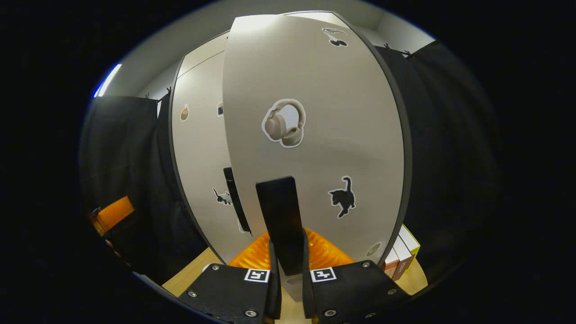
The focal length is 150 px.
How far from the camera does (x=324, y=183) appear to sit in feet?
0.536

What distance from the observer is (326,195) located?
0.546ft

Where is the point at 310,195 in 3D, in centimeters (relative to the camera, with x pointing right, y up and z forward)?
(2.5, -3.9, 16.2)

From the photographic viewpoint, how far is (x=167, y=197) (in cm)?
68.4

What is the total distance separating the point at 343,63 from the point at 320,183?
0.613 feet

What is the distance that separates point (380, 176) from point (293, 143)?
132 millimetres

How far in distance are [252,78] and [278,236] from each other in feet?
0.614

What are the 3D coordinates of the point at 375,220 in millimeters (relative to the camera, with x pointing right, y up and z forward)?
(142, -102, 189)

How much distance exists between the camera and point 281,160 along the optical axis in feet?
0.494

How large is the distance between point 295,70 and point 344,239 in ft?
0.904

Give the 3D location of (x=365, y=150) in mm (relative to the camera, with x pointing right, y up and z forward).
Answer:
(96, 22, 163)

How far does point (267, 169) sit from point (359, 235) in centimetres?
19.0

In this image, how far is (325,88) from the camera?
0.144 metres

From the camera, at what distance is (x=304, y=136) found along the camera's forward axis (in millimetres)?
151

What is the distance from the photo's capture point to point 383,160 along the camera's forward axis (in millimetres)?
168

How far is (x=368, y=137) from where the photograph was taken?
16.0 cm

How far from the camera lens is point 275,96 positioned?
13.8cm

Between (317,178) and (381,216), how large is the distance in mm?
147
